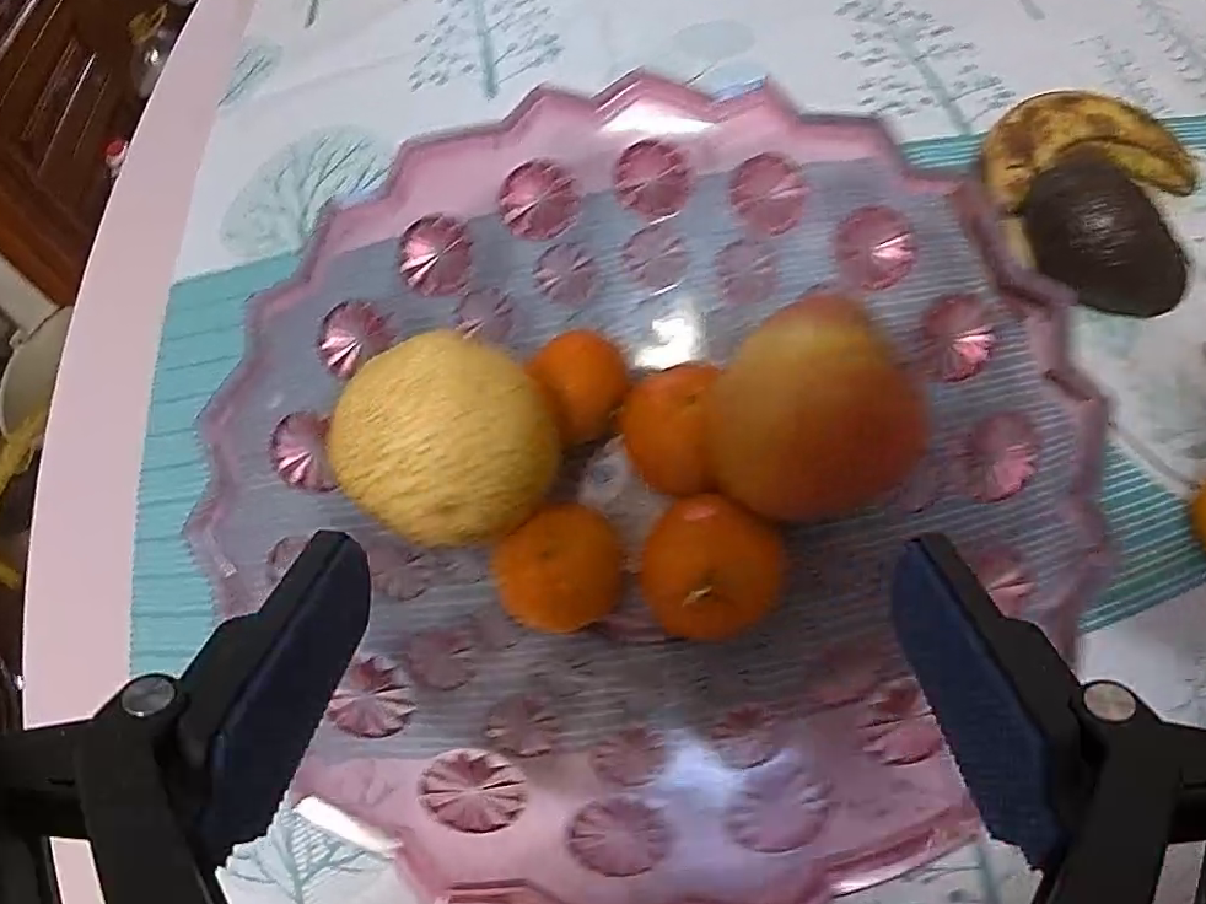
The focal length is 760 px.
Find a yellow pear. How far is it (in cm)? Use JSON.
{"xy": [442, 439], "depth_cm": 19.1}
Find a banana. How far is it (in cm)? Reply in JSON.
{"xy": [1081, 132], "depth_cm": 29.6}
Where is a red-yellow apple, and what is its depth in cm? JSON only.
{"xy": [817, 414], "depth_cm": 19.4}
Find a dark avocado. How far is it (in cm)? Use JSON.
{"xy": [1112, 242], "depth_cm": 24.3}
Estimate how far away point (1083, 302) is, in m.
0.270
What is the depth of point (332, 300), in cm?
25.5
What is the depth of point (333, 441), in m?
0.204
